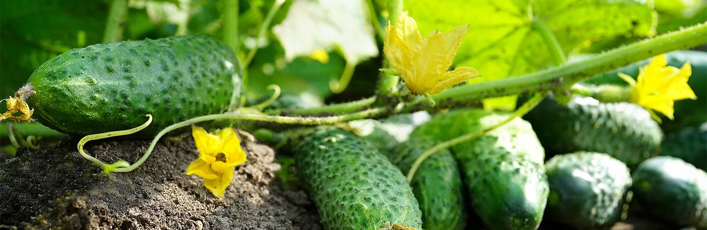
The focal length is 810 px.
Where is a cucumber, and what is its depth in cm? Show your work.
Location: (133, 85)
Edges: (27, 100), (239, 70)
Apparent size = sqrt((239 - 27)**2 + (100 - 70)**2) = 214 px
True size ~ 9.6 cm
Depth = focal length * true size / apparent size = 810 * 9.6 / 214 = 36.3 cm
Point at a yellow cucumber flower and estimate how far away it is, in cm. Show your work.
Location: (425, 56)
Edges: (385, 32), (467, 79)
Apparent size = sqrt((467 - 385)**2 + (79 - 32)**2) = 95 px
True size ~ 4.5 cm
Depth = focal length * true size / apparent size = 810 * 4.5 / 95 = 38.4 cm
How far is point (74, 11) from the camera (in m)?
0.514
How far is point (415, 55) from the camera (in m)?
0.385
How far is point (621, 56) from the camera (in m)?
0.428
